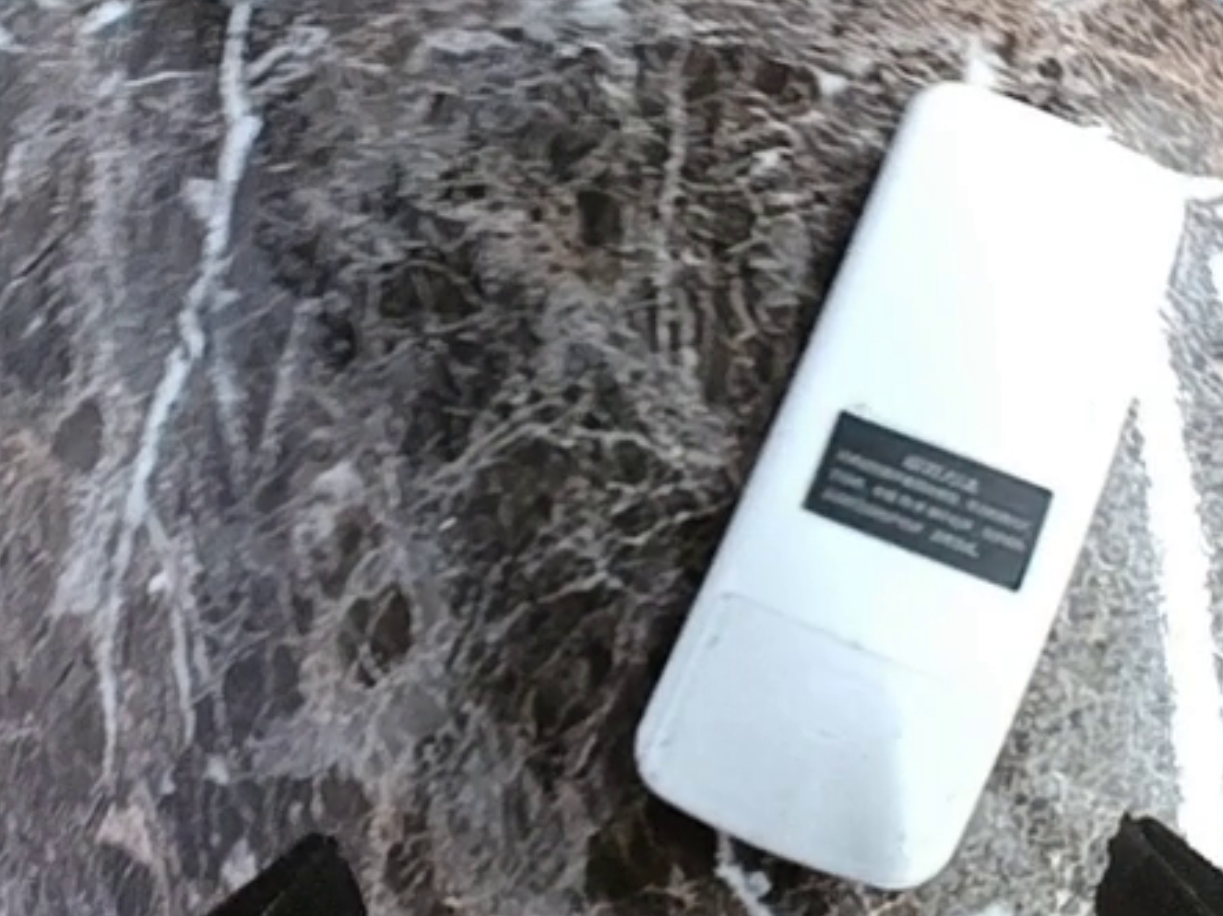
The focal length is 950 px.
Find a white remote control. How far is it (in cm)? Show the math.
Position in the image: (875, 607)
Edges: (774, 423), (1076, 554)
Span in the image = √((1076 - 774)² + (554 - 423)²) = 329 px
Real span ≈ 5.3 cm
Depth = focal length × real span / span in the image = 950 × 5.3 / 329 = 15.3 cm
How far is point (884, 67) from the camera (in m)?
0.18
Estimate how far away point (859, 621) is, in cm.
14.2
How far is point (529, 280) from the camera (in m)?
0.18
